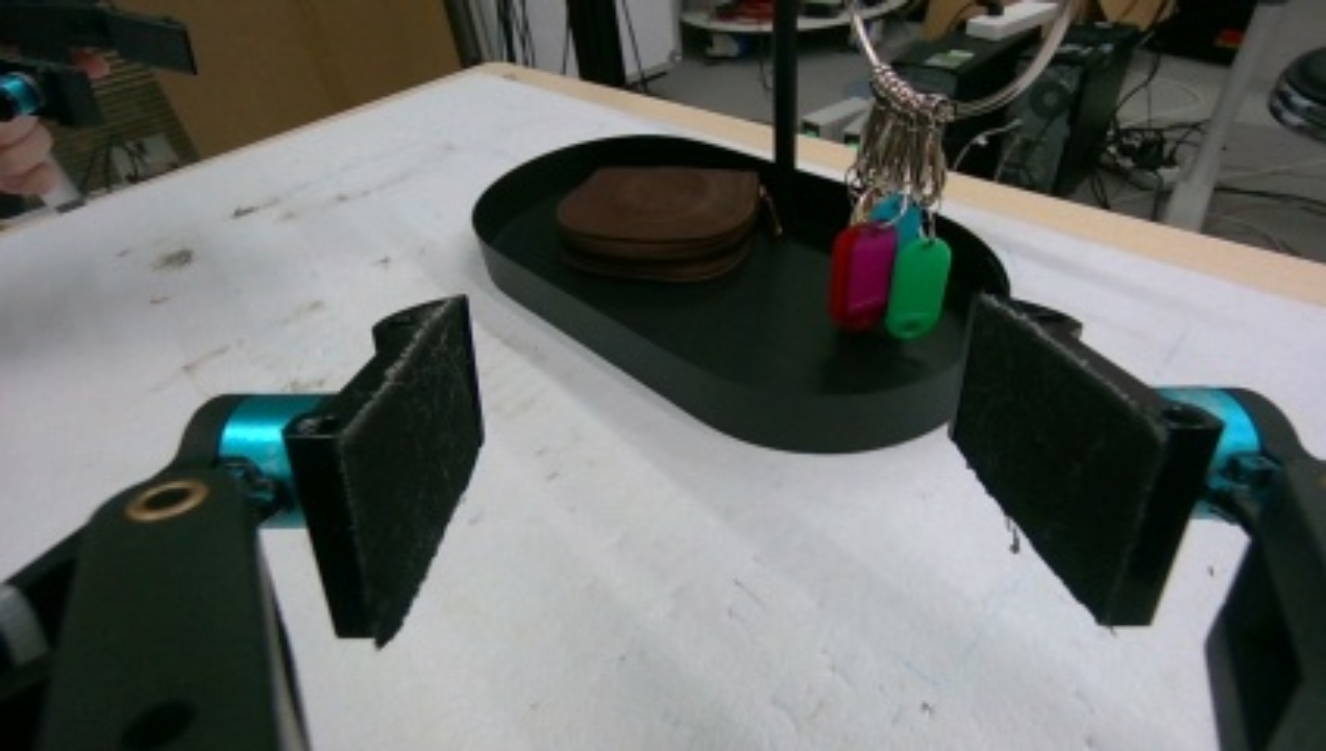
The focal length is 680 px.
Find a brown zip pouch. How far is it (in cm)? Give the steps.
Location: (655, 223)
Endpoints: (558, 223), (755, 223)
Apparent size = 755 - 558 = 197 px
Real size ≈ 10.3 cm
Depth = focal length × real size / apparent size = 680 × 10.3 / 197 = 35.6 cm
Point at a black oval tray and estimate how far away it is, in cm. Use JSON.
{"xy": [730, 342], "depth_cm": 31.1}
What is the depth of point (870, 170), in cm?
24.9
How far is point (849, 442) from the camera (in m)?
0.249
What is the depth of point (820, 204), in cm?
36.6
